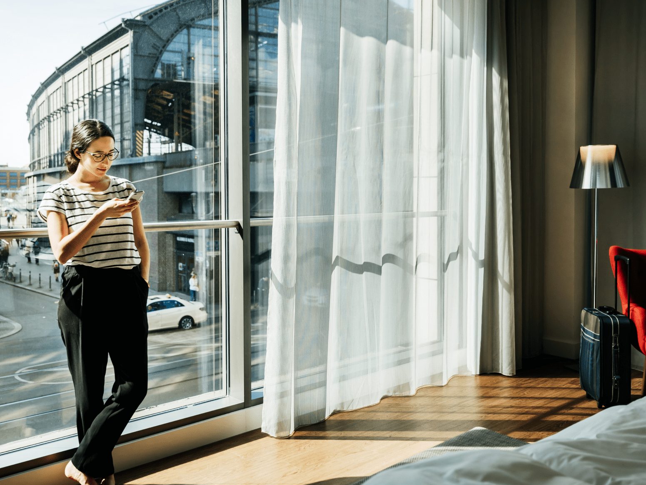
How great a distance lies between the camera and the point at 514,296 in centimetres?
407

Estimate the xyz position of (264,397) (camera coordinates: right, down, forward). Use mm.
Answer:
(-294, 774, 2953)

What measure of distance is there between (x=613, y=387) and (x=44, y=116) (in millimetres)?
3234

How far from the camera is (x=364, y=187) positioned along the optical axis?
3.26 meters

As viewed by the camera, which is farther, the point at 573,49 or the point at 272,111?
the point at 573,49

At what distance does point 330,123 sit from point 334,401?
149 centimetres

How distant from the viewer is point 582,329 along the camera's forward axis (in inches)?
142

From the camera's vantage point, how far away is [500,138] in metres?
3.93

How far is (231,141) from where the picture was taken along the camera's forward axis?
2955 mm

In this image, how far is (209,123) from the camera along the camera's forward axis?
2962 millimetres

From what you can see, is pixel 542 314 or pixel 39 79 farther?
pixel 542 314

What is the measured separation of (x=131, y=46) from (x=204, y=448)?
1.92m

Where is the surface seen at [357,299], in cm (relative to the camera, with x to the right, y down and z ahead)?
(19, 31, 327)

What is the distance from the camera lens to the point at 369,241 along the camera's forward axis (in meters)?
3.30

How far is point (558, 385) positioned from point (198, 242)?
2456 mm

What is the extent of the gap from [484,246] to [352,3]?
176 centimetres

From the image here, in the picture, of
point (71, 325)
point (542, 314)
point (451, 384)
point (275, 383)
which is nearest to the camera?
point (71, 325)

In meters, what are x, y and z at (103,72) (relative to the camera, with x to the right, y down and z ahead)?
(-0.98, -0.76, 2.61)

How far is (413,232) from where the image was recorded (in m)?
3.56

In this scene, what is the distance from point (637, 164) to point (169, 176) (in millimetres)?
3157

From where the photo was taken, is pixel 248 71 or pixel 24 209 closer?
pixel 24 209

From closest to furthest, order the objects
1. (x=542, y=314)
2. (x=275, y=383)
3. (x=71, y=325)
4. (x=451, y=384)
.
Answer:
(x=71, y=325) → (x=275, y=383) → (x=451, y=384) → (x=542, y=314)

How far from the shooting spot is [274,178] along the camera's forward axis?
2.95 metres
